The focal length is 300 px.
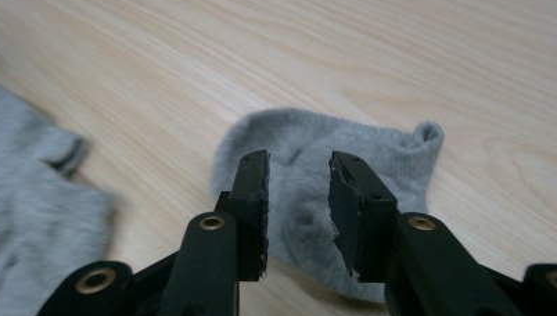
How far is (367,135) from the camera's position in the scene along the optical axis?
140 mm

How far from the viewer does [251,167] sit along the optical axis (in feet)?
0.285

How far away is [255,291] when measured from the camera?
0.123 metres

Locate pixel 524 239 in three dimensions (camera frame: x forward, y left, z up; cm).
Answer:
(13.2, -10.7, -3.5)

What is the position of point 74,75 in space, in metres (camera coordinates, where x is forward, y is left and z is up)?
(0.180, 0.124, 0.050)

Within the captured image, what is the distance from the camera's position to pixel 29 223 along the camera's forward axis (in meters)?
0.137

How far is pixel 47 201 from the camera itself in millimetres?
142

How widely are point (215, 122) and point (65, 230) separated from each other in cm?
8.6

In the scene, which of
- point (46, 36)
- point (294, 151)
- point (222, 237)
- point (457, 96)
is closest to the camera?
point (222, 237)

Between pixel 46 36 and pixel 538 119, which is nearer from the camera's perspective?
pixel 538 119

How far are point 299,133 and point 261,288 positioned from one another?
0.071 meters

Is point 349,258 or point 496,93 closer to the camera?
point 349,258

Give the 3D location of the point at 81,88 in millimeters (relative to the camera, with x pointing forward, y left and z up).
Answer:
(175, 117, 41)

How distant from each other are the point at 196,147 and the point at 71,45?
0.396ft

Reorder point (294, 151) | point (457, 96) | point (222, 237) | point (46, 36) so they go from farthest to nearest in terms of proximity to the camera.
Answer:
point (46, 36), point (457, 96), point (294, 151), point (222, 237)

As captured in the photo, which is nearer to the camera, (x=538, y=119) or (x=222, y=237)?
(x=222, y=237)

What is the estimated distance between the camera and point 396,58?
0.601 ft

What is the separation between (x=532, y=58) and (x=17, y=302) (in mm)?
293

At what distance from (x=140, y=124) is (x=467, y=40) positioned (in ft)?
0.670

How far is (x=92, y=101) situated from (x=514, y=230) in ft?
0.734

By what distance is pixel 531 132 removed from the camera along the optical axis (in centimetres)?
15.8

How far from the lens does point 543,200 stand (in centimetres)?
14.0

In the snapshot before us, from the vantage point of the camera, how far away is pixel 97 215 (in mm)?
139
